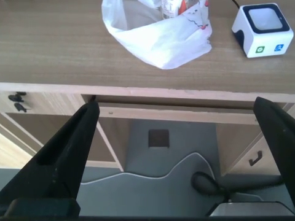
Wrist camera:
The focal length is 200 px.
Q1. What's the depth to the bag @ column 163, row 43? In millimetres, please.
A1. In this image, the depth of the bag @ column 163, row 43 is roughly 387 mm.

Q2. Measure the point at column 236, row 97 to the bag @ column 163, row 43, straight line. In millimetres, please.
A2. The actual distance between the point at column 236, row 97 and the bag @ column 163, row 43 is close to 184 mm.

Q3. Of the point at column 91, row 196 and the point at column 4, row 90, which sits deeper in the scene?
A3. Checking the point at column 91, row 196 against the point at column 4, row 90, the farther from the camera turns out to be the point at column 91, row 196.

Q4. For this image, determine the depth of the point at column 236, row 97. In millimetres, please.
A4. The estimated depth of the point at column 236, row 97 from the camera is 409 mm.

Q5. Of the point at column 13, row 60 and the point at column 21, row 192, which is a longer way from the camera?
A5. Ranking the point at column 13, row 60 and the point at column 21, row 192 by depth, the farther comes out as the point at column 13, row 60.

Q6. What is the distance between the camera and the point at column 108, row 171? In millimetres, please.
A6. The camera sees the point at column 108, row 171 at a depth of 1020 mm.

